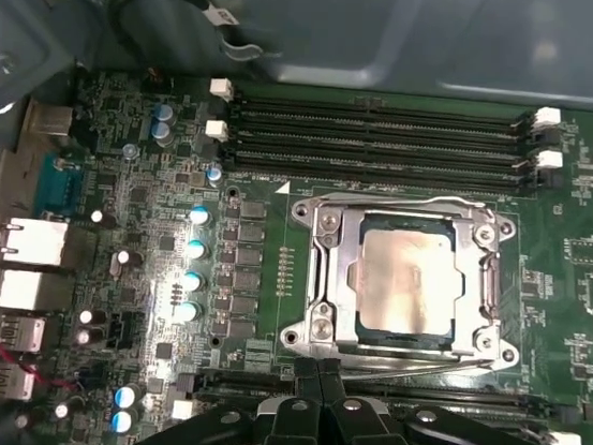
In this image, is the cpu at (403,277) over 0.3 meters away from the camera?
no
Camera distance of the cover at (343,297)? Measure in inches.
Estimated at 7 inches.
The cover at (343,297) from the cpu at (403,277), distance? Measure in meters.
Looks like 0.03 meters.
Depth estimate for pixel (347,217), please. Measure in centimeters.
Somewhere near 19 centimeters.
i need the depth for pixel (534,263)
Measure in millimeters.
That's 193 millimeters.
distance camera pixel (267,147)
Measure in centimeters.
The camera is 20 centimeters from pixel (267,147).
